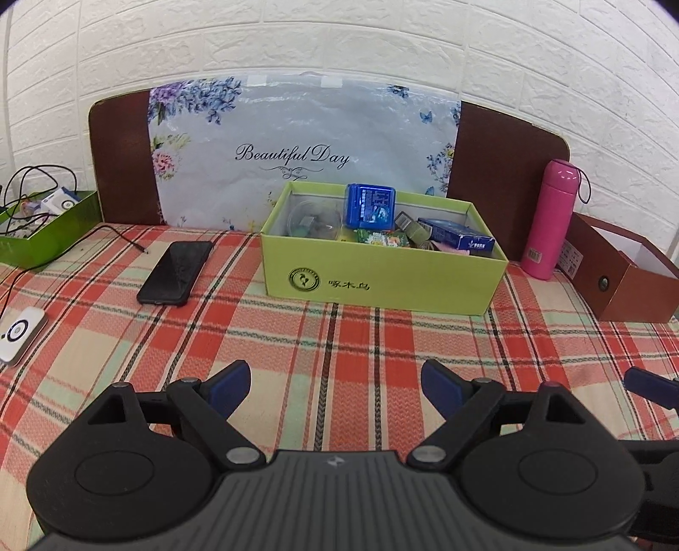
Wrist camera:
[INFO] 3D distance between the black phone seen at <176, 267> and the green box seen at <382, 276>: 0.278 m
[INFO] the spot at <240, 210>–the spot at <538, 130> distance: 0.506 m
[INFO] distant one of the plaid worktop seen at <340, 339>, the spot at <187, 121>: The spot at <187, 121>
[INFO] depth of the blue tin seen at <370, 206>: 0.369 m
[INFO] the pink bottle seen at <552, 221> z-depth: 0.401 m
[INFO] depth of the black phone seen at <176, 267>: 0.400 m
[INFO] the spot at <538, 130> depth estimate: 0.373 m
